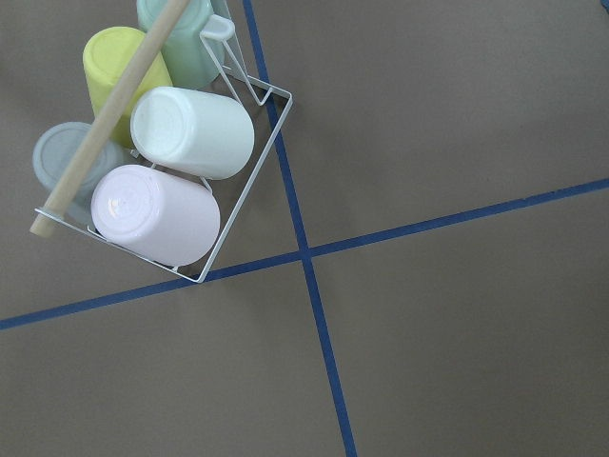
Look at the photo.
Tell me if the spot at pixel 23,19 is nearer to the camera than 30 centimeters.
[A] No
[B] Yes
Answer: A
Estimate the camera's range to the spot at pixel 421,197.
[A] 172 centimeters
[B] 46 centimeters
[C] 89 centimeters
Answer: B
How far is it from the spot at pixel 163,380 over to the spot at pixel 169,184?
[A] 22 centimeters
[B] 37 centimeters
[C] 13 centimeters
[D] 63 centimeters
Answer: A
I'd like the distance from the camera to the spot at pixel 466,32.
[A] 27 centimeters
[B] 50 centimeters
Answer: B
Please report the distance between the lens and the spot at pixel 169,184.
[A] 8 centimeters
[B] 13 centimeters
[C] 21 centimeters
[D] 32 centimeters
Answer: D
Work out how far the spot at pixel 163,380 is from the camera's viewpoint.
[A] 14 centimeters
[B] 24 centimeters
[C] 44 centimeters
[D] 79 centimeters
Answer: C
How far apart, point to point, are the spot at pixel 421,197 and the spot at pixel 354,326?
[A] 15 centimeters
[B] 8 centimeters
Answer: A
